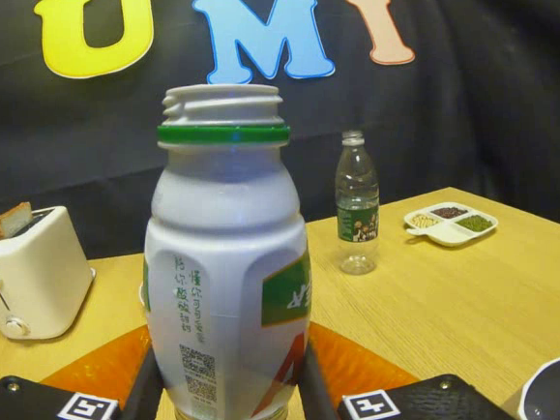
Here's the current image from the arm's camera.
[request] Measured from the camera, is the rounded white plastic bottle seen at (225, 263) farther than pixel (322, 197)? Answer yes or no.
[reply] No
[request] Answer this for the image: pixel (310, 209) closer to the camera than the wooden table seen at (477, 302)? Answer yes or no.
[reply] No
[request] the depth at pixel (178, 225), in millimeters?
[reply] 79 millimeters
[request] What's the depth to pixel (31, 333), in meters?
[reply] 0.276 meters
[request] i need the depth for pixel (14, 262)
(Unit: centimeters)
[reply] 25.6 centimeters
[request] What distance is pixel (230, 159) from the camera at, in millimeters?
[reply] 78 millimeters
